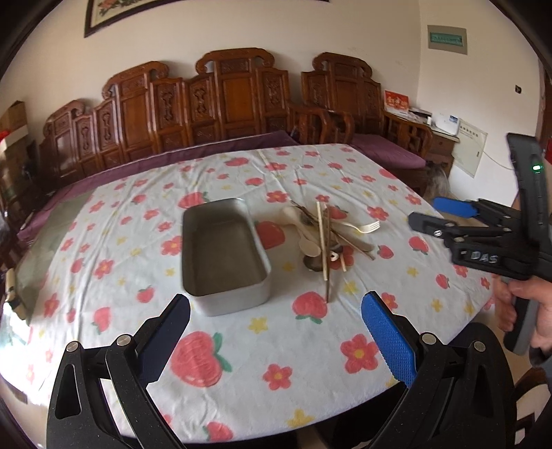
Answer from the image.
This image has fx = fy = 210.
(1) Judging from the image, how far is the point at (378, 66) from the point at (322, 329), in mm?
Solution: ~1945 millimeters
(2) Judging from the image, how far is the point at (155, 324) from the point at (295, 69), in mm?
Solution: ~1629 millimeters
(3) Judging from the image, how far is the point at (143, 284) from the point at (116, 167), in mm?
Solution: ~1254 millimeters
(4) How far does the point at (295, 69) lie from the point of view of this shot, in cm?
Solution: Roughly 115.7 centimeters.
